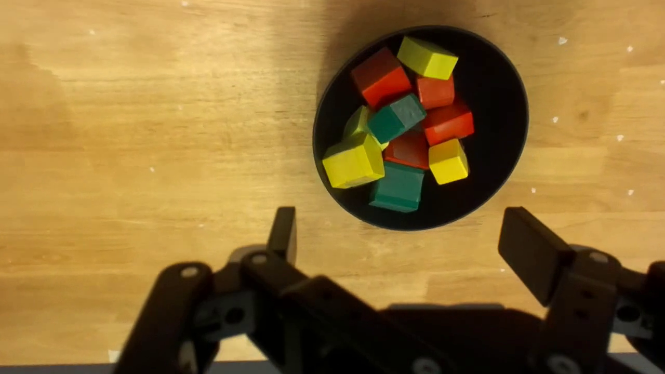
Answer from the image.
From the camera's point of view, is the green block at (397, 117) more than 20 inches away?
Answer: No
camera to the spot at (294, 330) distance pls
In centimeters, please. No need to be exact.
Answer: About 10 centimeters from the camera.
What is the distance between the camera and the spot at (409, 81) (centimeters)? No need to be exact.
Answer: It's 31 centimeters away.
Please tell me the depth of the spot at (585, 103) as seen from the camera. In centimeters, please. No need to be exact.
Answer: I'd say 36 centimeters.
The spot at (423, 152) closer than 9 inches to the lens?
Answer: No
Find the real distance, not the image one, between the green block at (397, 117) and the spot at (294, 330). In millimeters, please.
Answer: roughly 237 millimeters
